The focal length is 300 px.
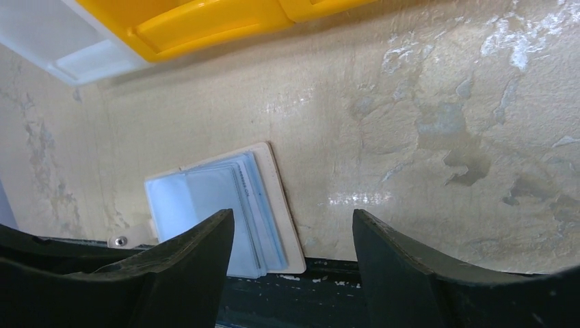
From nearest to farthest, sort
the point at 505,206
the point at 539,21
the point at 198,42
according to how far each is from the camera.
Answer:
the point at 539,21, the point at 505,206, the point at 198,42

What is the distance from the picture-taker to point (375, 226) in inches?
4.51

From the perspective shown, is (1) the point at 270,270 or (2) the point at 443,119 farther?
(1) the point at 270,270

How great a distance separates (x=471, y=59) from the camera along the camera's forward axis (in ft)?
0.481

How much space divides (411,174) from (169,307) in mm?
145

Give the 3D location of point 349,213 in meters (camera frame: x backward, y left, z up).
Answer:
(-0.200, -0.036, -0.031)

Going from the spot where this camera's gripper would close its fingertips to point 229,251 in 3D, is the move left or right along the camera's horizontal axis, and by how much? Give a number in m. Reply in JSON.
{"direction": "left", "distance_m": 0.029}

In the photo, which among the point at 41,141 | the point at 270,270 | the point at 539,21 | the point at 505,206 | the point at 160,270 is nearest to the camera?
the point at 160,270

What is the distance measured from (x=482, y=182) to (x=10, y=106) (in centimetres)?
58.8

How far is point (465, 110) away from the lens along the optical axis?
15.3 centimetres

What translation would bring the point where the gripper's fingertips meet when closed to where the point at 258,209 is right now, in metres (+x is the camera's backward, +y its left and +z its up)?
(-0.079, 0.026, -0.005)

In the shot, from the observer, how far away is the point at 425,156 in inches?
6.62

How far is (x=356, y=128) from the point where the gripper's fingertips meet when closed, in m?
0.074

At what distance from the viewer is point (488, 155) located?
153 mm

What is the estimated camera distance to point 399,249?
9.0 centimetres

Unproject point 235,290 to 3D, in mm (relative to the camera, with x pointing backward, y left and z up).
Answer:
(-272, 55, -112)

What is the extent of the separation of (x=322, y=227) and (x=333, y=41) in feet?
0.406

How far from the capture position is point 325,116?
192 millimetres

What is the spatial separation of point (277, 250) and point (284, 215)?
0.030 metres

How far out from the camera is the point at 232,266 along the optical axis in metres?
0.251

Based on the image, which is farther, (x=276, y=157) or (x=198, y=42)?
(x=276, y=157)

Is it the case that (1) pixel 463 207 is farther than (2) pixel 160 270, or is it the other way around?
(1) pixel 463 207

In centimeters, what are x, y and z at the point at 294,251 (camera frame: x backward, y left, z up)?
(-22.5, 0.1, -6.3)

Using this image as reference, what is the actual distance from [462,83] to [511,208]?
0.230 ft

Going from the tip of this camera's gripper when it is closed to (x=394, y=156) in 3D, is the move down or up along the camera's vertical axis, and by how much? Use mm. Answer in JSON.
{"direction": "up", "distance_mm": 33}

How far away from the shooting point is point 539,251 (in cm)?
15.2

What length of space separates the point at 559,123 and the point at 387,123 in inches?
3.10
